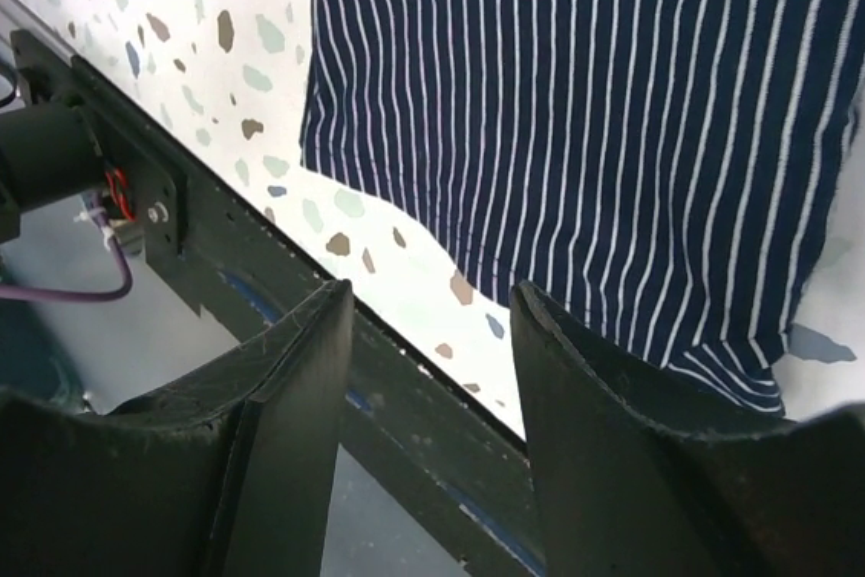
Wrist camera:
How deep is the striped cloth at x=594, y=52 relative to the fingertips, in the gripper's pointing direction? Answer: Looks like 6.3 centimetres.
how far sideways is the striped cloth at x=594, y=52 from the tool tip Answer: Should be 4.6 centimetres to the right.
